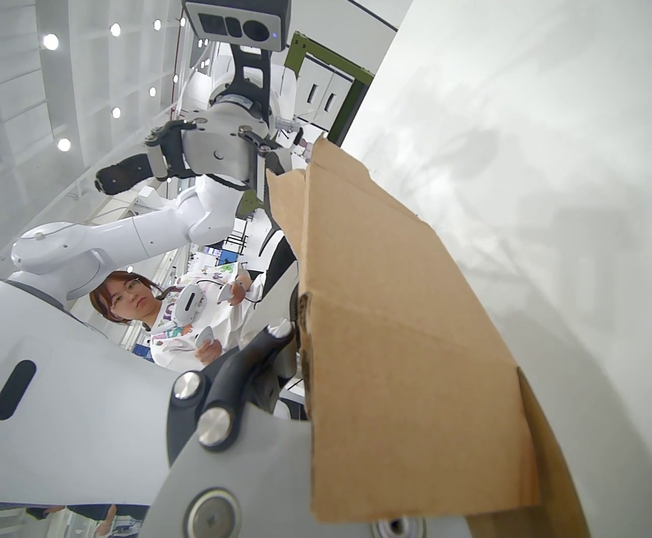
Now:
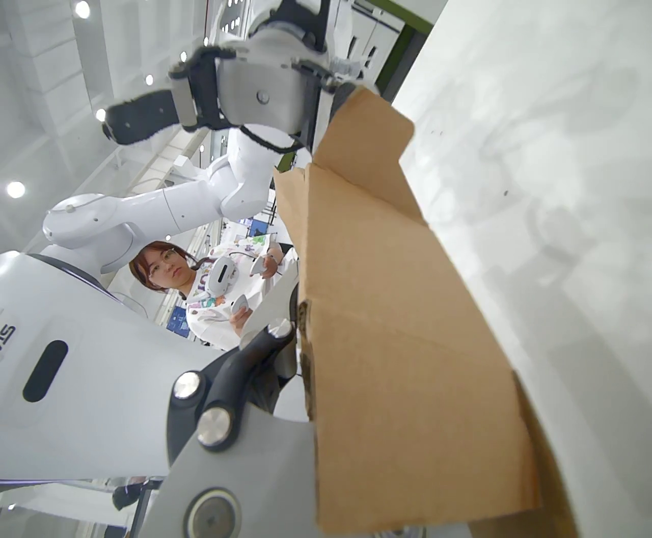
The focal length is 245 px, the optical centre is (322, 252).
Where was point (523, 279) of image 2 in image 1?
hidden
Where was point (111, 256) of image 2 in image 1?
[77, 282]
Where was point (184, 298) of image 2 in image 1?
[148, 330]
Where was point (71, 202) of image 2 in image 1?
[39, 230]
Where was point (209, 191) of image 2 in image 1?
[178, 219]
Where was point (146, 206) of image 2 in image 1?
[116, 233]
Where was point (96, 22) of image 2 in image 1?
[64, 54]
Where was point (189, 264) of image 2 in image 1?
[154, 293]
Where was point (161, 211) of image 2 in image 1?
[130, 238]
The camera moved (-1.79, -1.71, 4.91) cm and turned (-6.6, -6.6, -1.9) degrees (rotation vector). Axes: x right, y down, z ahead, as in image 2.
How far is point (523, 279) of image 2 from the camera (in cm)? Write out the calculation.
In image 1: hidden, so can't triangulate
Estimated depth ≈ 17.6 cm
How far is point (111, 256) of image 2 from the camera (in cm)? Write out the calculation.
In image 1: (77, 282)
Lens distortion: too large to triangulate
Estimated depth ≈ 42.3 cm
